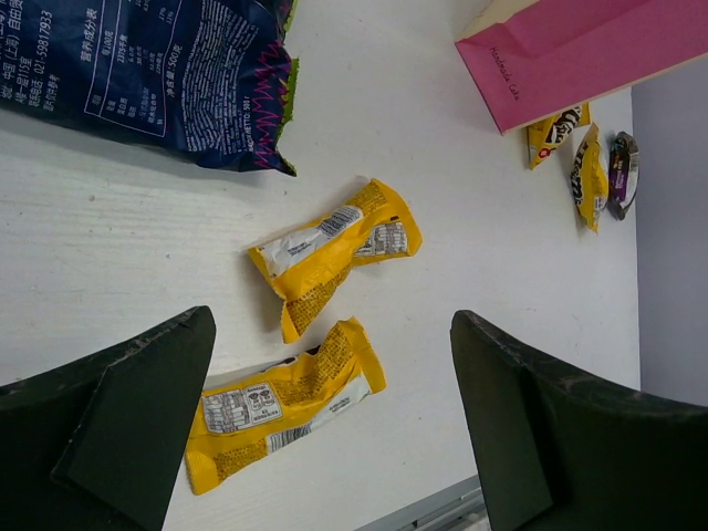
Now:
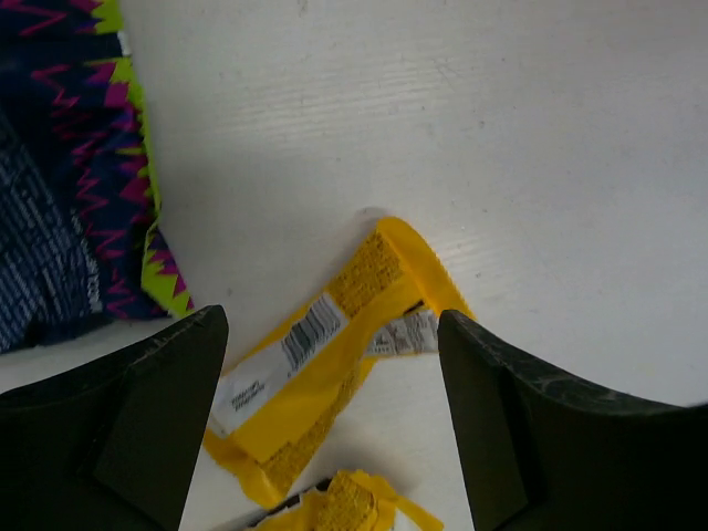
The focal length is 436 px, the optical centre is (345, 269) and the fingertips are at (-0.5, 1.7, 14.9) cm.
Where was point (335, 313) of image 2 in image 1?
[356, 211]
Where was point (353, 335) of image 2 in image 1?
[364, 225]
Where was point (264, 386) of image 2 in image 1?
[311, 244]
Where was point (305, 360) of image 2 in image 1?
[338, 232]
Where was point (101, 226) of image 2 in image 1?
[266, 108]
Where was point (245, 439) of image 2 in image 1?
[293, 277]
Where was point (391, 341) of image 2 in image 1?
[373, 243]
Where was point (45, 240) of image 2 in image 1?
[223, 106]
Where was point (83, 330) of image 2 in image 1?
[232, 162]
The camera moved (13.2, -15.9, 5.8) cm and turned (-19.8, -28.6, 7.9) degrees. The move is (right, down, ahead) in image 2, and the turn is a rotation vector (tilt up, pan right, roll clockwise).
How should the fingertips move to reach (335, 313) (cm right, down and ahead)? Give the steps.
Match in image 1: (356, 211)
Lens distortion: small
With the camera's turn undone = (356, 211) rotated by (19.8, 28.6, -7.9) degrees = (593, -4)
Disparity in y = -4 − 313 = -317 px
Pixels from centre = -4 − 269 = -273 px
Depth = (focal length × move down − pixels from centre × move ahead) ÷ disparity = (436 × (-15.9) − (-273) × 5.8) ÷ (-317) = (-6932.4 − (-1583.4)) ÷ (-317) = -5349 ÷ (-317) = 16.9 cm
Right of the camera = (x − centre x) × depth ÷ focal length = (335 − 345) × 16.9 ÷ 436 = -0.4 cm
Down from the camera = (y − centre y) × depth ÷ focal length = (313 − 269) × 16.9 ÷ 436 = 1.7 cm
From the fingertips = (right, down, depth) − fingertips = (-0.4, 1.7, 16.9) − (-0.5, 1.7, 14.9) = (0.1, 0.0, 2.0) cm
Would the fingertips close on that exact spot? maybe
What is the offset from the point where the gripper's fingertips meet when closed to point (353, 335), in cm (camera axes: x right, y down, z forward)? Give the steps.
Match in image 1: (364, 225)
Lens distortion: small
With the camera's turn undone = (364, 225) rotated by (19.8, 28.6, -7.9) degrees = (606, 13)
Disparity in y = 13 − 335 = -322 px
Pixels from centre = 13 − 269 = -256 px
Depth = (focal length × move down − pixels from centre × move ahead) ÷ disparity = (436 × (-15.9) − (-256) × 5.8) ÷ (-322) = (-6932.4 − (-1484.8)) ÷ (-322) = -5447.6 ÷ (-322) = 16.9 cm
Right of the camera = (x − centre x) × depth ÷ focal length = (353 − 345) × 16.9 ÷ 436 = 0.3 cm
Down from the camera = (y − centre y) × depth ÷ focal length = (335 − 269) × 16.9 ÷ 436 = 2.6 cm
From the fingertips = (right, down, depth) − fingertips = (0.3, 2.6, 16.9) − (-0.5, 1.7, 14.9) = (0.8, 0.9, 2.0) cm
Would the fingertips close on that exact spot? no
